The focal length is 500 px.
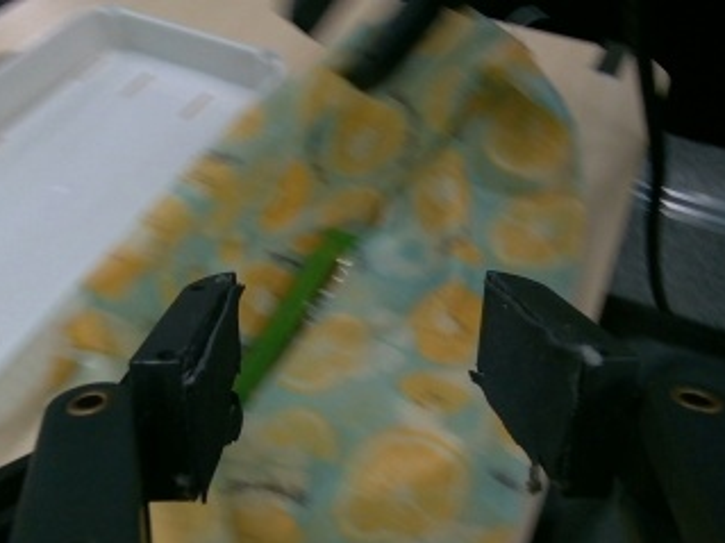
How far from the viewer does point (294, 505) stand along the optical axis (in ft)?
0.65

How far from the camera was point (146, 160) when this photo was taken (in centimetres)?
34.9

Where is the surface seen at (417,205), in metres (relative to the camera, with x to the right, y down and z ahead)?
(0.029, -0.036, 0.277)

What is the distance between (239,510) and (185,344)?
0.16m

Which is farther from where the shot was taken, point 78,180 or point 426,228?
point 78,180

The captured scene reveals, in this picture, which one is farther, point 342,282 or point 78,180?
point 78,180

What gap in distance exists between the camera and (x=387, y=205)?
28.3 centimetres

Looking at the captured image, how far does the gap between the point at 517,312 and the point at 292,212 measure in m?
0.20

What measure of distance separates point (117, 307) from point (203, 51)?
24.5 centimetres

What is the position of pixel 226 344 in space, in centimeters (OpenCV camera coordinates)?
(-2.3, 1.2, 8.2)

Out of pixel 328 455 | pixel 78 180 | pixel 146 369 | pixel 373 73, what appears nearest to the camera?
pixel 146 369

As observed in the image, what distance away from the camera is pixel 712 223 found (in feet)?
3.87

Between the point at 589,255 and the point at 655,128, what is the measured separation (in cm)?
13.7

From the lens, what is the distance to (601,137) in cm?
36.8

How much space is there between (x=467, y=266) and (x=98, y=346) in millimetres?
193

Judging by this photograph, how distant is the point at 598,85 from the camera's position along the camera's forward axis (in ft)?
1.33

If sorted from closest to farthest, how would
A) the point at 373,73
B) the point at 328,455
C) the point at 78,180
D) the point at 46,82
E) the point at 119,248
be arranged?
the point at 373,73, the point at 328,455, the point at 119,248, the point at 78,180, the point at 46,82

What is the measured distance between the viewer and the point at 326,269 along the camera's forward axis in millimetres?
269

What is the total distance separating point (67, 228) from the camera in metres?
0.31

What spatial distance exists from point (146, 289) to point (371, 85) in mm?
156

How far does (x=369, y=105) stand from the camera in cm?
26.2

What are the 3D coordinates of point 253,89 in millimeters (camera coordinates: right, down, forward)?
(-89, -148, 395)

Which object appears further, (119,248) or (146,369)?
(119,248)
